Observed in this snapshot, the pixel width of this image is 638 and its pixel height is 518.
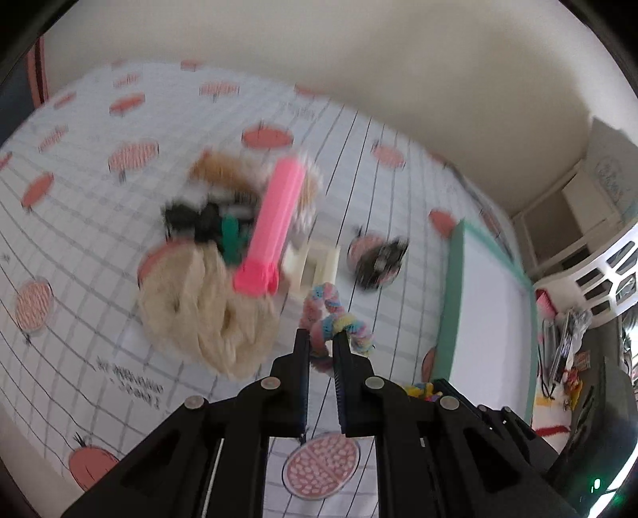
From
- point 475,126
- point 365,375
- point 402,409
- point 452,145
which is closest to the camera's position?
point 402,409

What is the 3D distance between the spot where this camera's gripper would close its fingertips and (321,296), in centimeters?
2.3

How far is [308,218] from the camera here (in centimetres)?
22.8

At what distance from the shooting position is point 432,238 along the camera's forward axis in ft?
1.027

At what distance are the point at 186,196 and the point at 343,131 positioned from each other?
0.901ft

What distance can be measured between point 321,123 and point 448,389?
1.314 feet

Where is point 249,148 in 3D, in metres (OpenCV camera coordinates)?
(-0.087, -0.159, 0.274)

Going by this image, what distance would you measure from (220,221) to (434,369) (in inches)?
9.92

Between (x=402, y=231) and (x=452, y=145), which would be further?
(x=452, y=145)

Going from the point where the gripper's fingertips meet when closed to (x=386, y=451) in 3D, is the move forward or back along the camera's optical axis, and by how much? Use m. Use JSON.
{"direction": "back", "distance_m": 0.082}

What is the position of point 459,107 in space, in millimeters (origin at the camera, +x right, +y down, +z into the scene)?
(313, -369, 382)

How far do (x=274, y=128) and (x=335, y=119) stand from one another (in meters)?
0.129

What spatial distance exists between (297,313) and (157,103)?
1.336 ft

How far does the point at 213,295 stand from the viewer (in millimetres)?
151

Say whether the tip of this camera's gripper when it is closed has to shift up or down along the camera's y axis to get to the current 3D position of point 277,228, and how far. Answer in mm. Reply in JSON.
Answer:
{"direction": "up", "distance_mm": 68}

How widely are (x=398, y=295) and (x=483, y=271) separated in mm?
190

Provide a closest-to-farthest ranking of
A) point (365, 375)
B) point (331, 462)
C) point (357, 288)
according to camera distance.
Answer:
point (365, 375) → point (331, 462) → point (357, 288)

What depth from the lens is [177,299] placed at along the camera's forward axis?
0.548ft

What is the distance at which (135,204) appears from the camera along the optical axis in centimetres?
19.6

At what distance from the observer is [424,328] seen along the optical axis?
0.246m

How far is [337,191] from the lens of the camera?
287 mm

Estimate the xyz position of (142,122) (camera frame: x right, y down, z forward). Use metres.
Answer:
(-0.261, -0.225, 0.241)

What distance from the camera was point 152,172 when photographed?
0.711ft

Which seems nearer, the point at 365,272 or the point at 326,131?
the point at 365,272

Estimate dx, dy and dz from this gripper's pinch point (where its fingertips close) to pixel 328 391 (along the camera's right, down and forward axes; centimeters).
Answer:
(0.9, 6.3, 5.9)

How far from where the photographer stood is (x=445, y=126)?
0.434m
